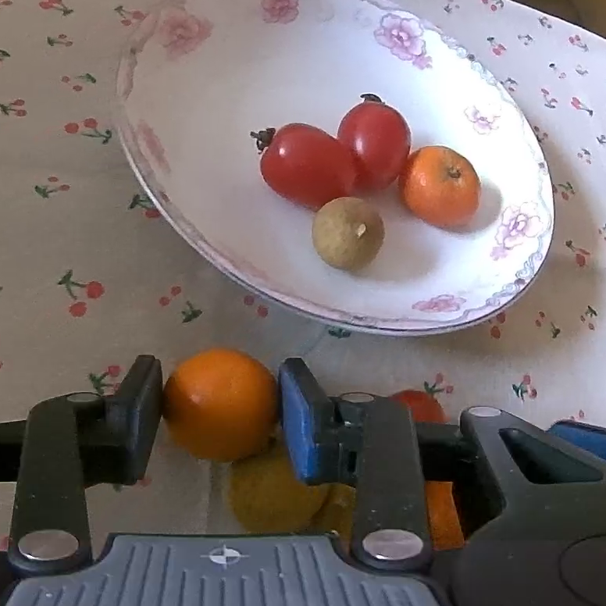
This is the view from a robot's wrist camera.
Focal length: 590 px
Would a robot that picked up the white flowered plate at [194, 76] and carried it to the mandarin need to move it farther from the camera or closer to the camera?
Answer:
closer
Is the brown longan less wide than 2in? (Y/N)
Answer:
Y.
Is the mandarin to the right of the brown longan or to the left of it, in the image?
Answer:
left
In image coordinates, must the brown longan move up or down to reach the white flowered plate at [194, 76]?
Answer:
up
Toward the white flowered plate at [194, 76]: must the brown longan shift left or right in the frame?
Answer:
left
